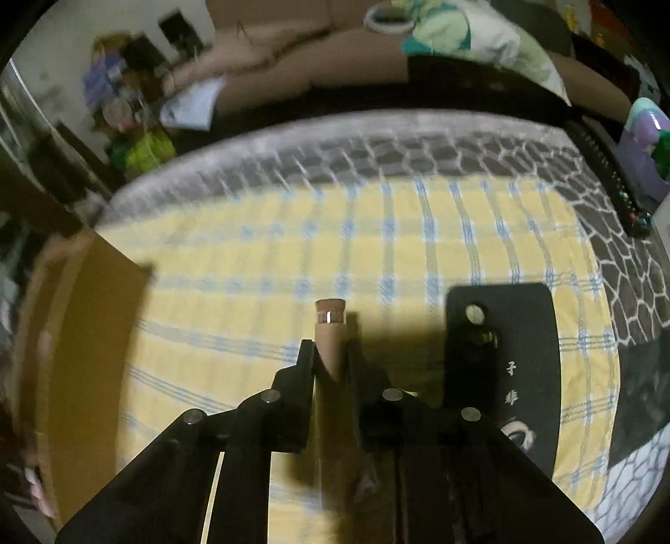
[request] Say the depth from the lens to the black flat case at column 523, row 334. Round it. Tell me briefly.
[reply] Looks like 11 cm.
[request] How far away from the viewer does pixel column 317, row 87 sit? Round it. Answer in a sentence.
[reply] It's roughly 59 cm from the lens.
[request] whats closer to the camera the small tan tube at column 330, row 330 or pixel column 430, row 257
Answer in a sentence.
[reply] The small tan tube at column 330, row 330 is nearer.
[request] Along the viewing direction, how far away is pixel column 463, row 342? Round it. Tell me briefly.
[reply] Approximately 13 cm.
